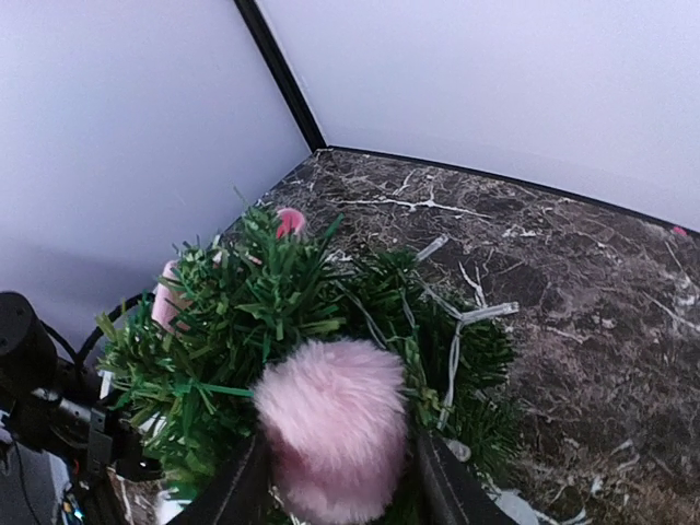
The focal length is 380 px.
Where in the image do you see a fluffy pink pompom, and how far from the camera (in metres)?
(334, 422), 0.087 metres

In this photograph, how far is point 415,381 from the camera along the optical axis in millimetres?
106

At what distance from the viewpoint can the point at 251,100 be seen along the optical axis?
0.72 metres

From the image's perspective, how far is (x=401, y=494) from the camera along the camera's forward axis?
0.10 m

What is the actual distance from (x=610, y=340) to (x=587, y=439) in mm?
105

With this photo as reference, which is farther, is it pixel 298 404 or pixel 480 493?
pixel 298 404

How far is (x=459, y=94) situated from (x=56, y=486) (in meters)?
0.89

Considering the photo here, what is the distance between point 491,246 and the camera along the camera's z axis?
443mm

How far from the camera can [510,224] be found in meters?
0.45

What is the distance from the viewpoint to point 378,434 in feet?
0.29

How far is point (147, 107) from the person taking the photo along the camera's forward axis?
57.9cm

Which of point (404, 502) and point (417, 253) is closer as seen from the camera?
point (404, 502)

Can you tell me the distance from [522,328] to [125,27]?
759mm

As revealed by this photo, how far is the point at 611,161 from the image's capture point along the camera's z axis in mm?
387

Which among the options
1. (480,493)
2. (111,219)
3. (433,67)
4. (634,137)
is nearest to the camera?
(480,493)

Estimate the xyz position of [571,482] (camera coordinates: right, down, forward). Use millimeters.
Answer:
(194, 184, 235)

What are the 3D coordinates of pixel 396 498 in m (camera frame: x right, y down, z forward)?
(0.017, 0.069, 0.094)

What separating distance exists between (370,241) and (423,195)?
11.6cm
